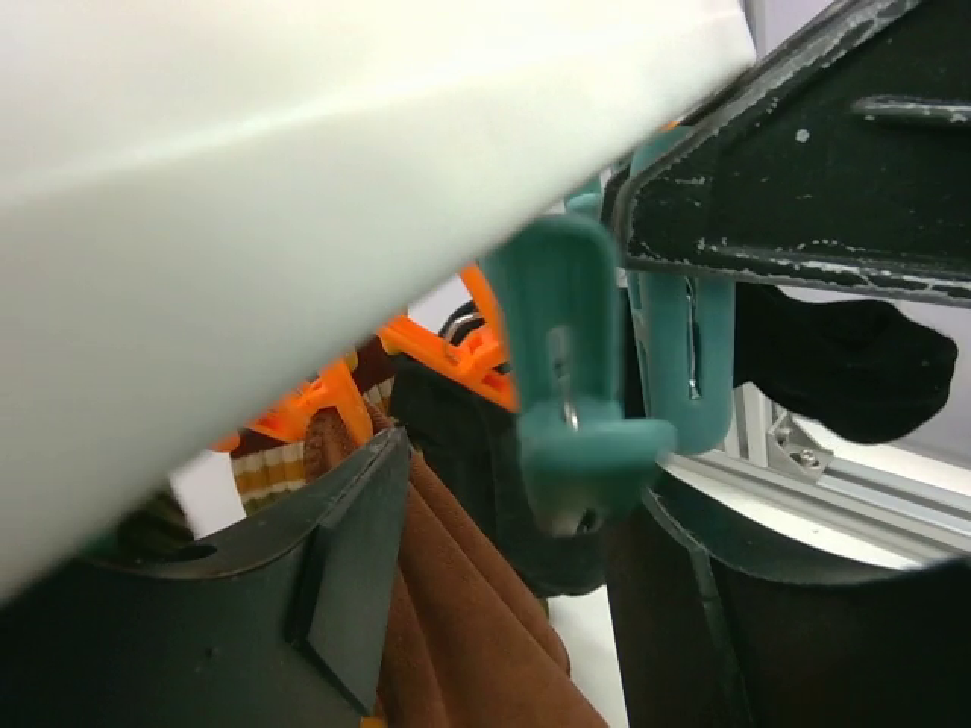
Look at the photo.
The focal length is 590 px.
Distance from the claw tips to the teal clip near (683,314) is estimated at 7 cm.
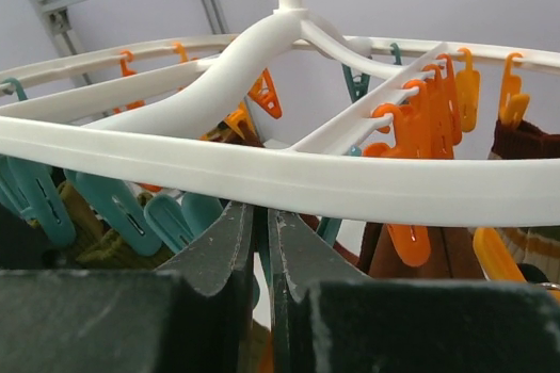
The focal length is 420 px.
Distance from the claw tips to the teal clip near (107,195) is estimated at 7 cm.
